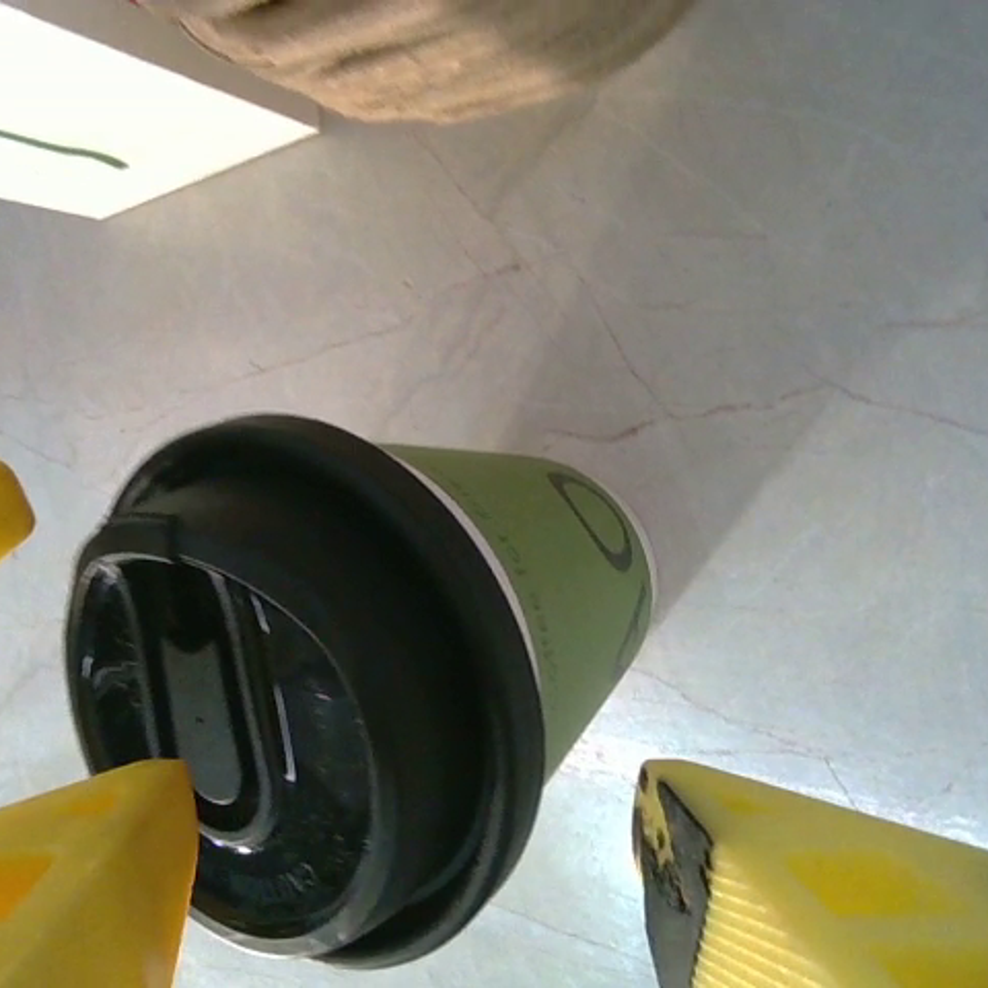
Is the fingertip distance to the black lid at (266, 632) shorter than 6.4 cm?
yes
